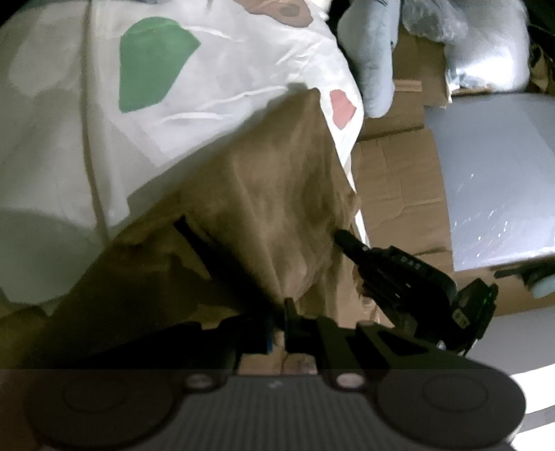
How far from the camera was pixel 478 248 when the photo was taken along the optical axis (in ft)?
1.644

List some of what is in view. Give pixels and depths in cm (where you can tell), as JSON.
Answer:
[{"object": "grey wrapped panel", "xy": [496, 180]}, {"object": "brown T-shirt", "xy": [278, 194], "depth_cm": 19.1}, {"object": "white bed sheet", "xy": [222, 90], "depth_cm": 15.0}]

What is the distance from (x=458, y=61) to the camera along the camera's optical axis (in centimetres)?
33.8

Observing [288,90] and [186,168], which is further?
[288,90]

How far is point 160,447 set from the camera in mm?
33

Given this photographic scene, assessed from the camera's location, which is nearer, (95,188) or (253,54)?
(95,188)

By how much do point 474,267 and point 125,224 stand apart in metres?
0.735

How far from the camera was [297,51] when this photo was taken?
0.235m

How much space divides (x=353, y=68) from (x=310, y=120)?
0.712 feet

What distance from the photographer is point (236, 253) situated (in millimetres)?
123

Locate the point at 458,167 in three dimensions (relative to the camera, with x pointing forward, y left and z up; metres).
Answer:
(0.476, -0.436, 0.182)

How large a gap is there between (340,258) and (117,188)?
25.7cm

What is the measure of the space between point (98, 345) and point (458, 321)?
9.52 inches

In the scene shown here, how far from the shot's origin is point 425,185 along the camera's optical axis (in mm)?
513

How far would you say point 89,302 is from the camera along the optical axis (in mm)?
76

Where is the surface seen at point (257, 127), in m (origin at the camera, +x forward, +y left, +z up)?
(0.181, 0.014, 0.089)

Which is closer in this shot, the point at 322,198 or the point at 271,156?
the point at 271,156

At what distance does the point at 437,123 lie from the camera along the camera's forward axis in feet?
1.541
